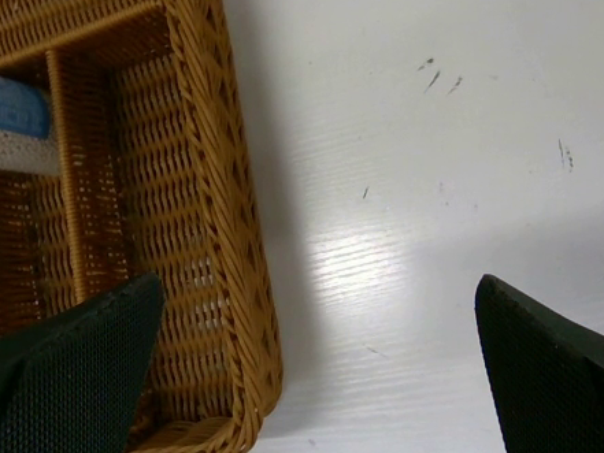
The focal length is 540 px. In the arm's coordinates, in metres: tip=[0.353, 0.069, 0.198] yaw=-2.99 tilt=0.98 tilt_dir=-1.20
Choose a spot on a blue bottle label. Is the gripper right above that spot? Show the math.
Blue bottle label: at (14, 107)
Spot straight below the gripper: (424, 270)
Offset right in the image ≈ -0.236 m
Offset up in the image ≈ 0.098 m
Image right, in the arm's axes = (cos(yaw), sin(yaw)) = (cos(-2.99), sin(-2.99)) = (-0.989, -0.151)
Image up, in the arm's axes = (-sin(yaw), cos(yaw)) = (0.151, -0.989)
Move = offset right × image right + offset up × image up = -0.236 × (-0.989, -0.151) + 0.098 × (0.151, -0.989) = (0.248, -0.061) m
New position = tip + move = (0.353, 0.069) + (0.248, -0.061) = (0.601, 0.008) m
Distance to move = √(0.248² + (-0.061)²) = 0.255 m
Lined up (within 0.02 m)? 0.255 ≥ 0.02, so no
